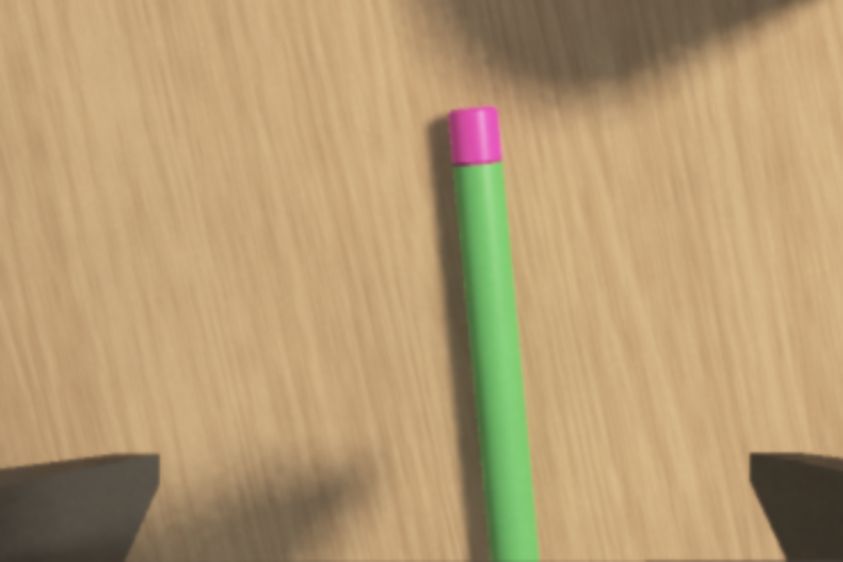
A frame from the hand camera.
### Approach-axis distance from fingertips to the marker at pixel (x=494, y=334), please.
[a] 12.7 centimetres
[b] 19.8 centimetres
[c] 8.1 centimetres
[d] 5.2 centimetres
[c]

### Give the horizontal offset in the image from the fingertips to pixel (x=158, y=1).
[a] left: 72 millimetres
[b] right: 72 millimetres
[a]

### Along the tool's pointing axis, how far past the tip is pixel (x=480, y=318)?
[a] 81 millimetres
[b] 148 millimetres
[a]

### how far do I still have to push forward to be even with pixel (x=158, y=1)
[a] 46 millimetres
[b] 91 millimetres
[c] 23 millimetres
[b]

